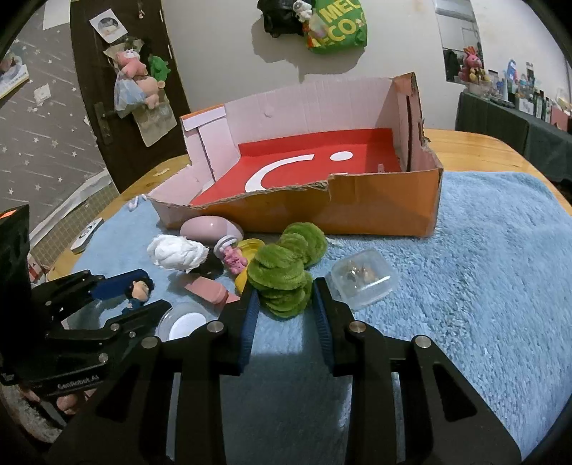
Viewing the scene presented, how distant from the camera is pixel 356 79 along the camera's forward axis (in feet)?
0.80

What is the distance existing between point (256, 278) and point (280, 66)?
1380 mm

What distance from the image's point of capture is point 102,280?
5.60 inches

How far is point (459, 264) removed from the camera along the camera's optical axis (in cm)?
11.3

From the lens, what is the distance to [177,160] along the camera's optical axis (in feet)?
1.89

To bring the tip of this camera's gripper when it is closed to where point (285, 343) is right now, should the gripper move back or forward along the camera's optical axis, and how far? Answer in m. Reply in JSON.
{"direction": "back", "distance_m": 0.019}

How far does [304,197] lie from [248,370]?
0.350 ft

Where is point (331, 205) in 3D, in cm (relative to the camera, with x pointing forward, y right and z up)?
(13.9, 3.0, 1.5)

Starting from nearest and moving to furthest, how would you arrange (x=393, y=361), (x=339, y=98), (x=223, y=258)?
(x=393, y=361)
(x=223, y=258)
(x=339, y=98)

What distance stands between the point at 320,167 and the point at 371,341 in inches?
9.49

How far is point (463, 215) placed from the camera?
14.6 cm

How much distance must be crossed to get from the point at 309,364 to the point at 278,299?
0.128ft

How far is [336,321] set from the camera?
3.25 inches

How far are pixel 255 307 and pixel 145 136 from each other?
4.634 feet

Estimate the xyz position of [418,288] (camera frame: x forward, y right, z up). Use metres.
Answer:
(0.113, 0.082, -0.037)

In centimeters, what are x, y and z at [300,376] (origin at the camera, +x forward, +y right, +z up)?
(9.3, 0.8, -7.5)

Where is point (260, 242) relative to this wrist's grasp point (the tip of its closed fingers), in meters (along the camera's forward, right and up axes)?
(0.034, -0.019, 0.026)

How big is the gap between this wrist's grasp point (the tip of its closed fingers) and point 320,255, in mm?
29

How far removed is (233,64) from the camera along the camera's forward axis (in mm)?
1114

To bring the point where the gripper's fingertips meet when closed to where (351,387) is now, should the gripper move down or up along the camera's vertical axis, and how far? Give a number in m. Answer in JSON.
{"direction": "down", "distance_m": 0.039}

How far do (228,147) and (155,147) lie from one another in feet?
3.85

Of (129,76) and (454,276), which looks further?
(129,76)

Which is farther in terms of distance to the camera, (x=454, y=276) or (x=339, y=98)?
(x=339, y=98)

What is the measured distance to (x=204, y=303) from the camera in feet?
0.47

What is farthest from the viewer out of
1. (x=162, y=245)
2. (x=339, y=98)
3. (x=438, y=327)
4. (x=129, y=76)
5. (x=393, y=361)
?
(x=129, y=76)

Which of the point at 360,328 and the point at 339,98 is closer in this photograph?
the point at 360,328

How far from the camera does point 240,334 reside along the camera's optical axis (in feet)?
0.25
